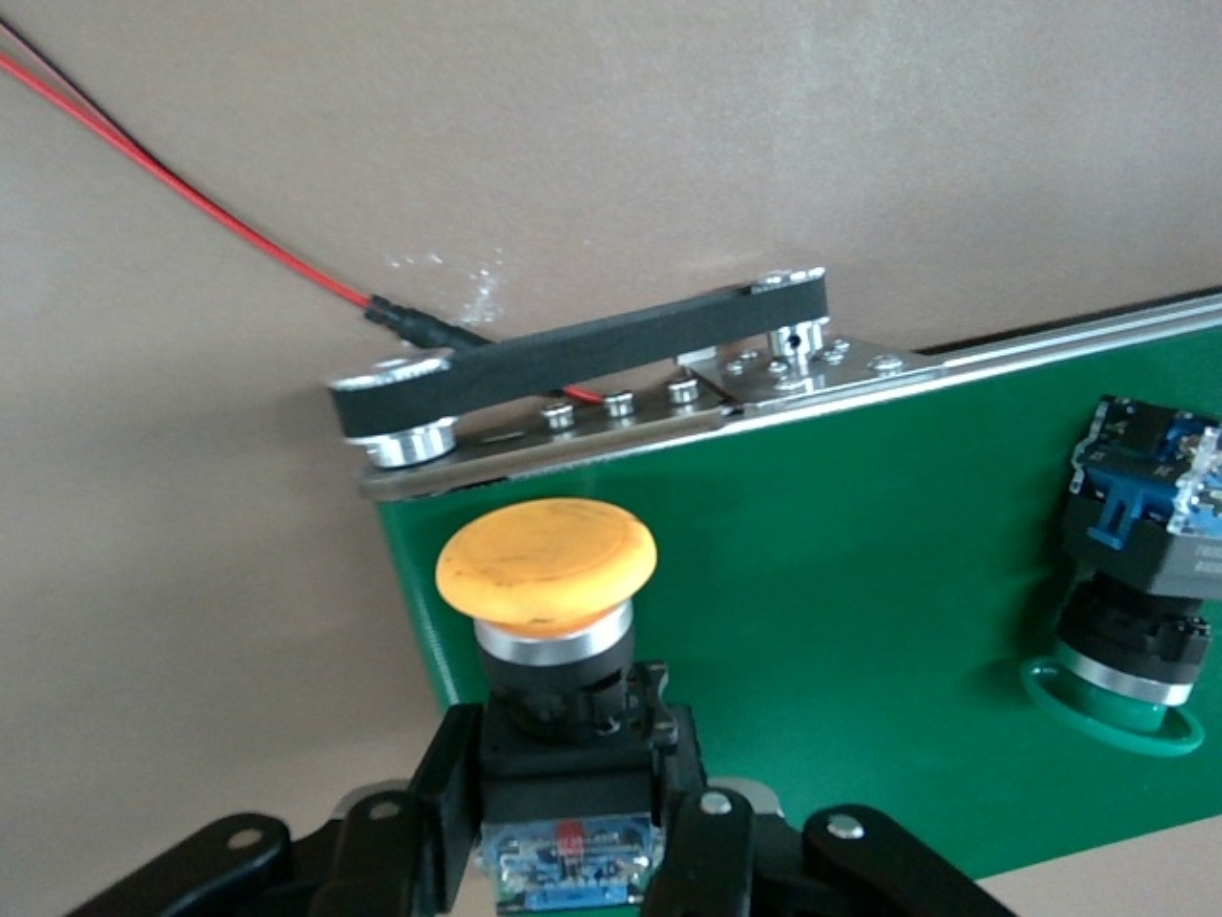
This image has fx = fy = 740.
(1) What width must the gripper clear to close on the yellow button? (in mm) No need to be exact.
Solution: Roughly 37mm
